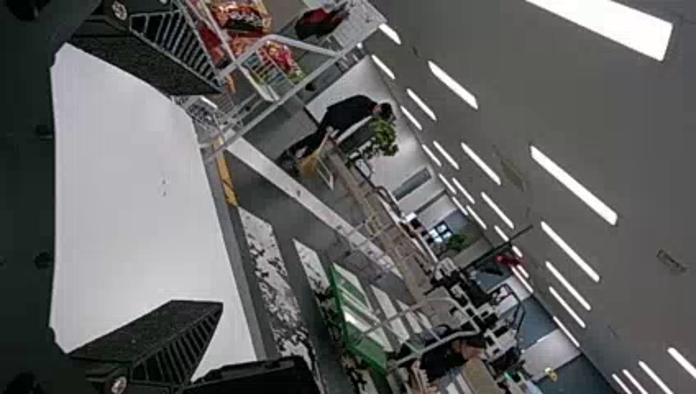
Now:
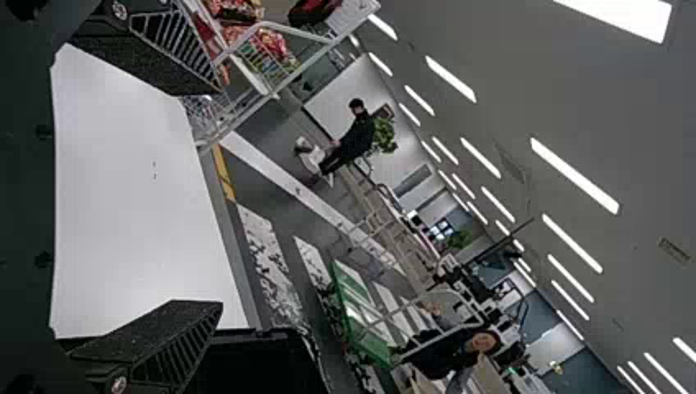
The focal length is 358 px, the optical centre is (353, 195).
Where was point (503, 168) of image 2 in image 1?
[503, 175]
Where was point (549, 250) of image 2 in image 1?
[547, 257]
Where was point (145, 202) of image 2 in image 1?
[155, 222]
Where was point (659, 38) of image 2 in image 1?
[659, 55]
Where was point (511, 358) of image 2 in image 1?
[506, 364]
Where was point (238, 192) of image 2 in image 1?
[240, 195]
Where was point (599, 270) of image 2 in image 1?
[596, 278]
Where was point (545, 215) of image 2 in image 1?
[544, 223]
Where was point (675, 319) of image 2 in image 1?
[671, 328]
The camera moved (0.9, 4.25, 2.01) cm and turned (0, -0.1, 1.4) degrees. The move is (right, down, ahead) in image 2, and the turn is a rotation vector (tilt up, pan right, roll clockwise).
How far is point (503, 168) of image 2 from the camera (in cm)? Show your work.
Match in image 1: (503, 175)
Lens distortion: small
Corrected for the turn = (503, 175) rotated by (0, 0.1, -1.4) degrees = (503, 171)
Disparity in y = 171 − 168 = 3 px, too small to triangulate
Estimated depth ≈ 665.9 cm
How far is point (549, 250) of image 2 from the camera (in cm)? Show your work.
Match in image 1: (547, 257)
Lens distortion: small
Corrected for the turn = (547, 257) rotated by (0, 0.1, -1.4) degrees = (549, 252)
Disparity in y = 252 − 250 = 2 px, too small to triangulate
Estimated depth ≈ 782.3 cm
